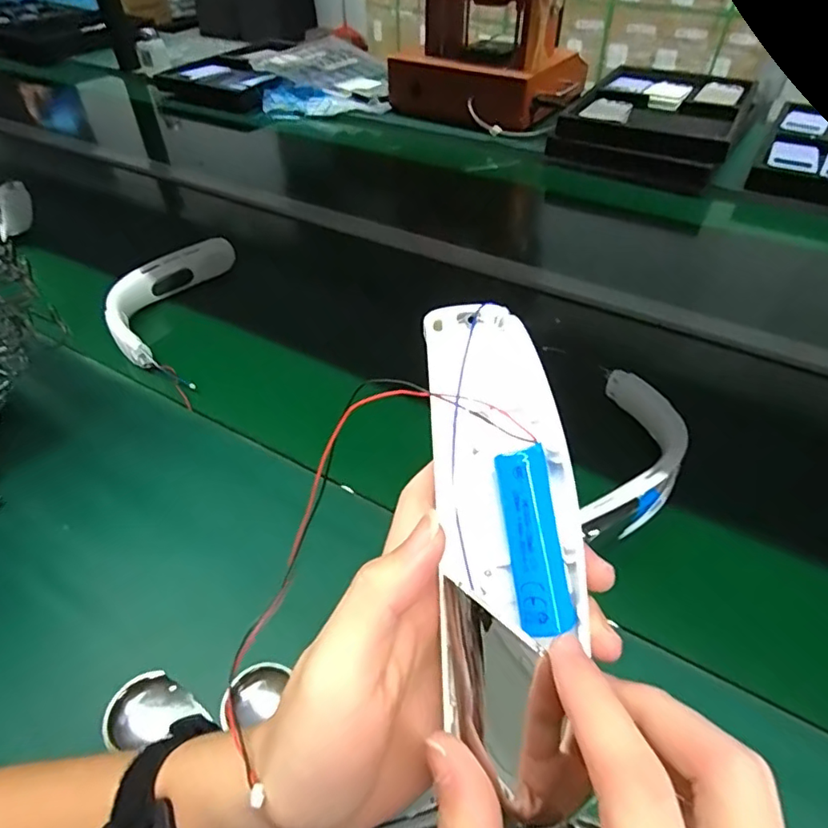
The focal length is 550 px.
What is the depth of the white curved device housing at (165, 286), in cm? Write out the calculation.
Edge pixels: (223, 237), (131, 362)
Real size ≈ 19.5 cm
Size in pixels = √((223 − 131)² + (362 − 237)²) = 155 px
Distance = focal length × real size / size in pixels = 550 × 19.5 / 155 = 69.2 cm
